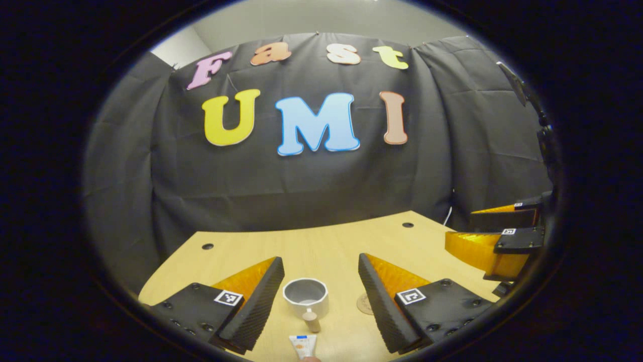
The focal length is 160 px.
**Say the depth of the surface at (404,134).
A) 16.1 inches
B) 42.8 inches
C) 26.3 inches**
C

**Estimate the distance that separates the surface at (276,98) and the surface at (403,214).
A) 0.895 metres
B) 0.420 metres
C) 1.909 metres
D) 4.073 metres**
A

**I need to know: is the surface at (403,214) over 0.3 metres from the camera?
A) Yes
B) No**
A

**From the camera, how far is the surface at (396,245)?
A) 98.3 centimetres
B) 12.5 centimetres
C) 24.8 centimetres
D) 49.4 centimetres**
D

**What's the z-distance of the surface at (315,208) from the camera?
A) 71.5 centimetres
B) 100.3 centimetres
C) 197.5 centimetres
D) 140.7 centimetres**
A

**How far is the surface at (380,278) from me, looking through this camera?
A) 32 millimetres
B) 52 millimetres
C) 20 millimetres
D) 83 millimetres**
D

